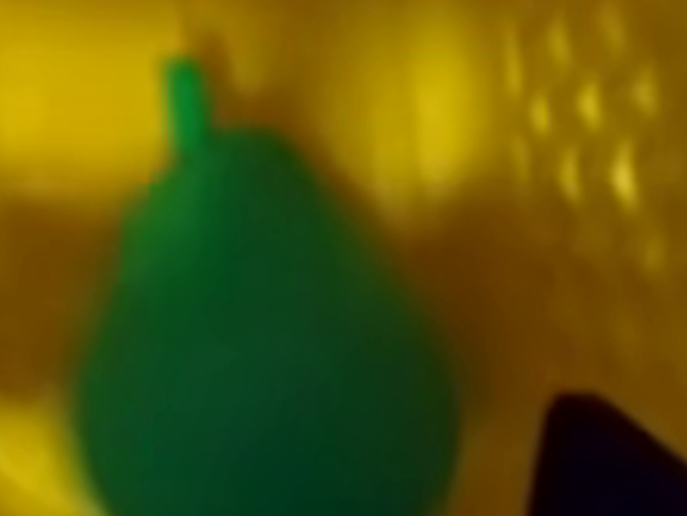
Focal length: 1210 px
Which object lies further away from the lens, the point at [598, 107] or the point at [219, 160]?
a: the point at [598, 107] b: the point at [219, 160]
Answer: b: the point at [219, 160]
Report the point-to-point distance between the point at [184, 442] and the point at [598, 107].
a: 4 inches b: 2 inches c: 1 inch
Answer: a: 4 inches
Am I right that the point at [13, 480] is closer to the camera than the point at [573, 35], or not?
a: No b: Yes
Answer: a: No
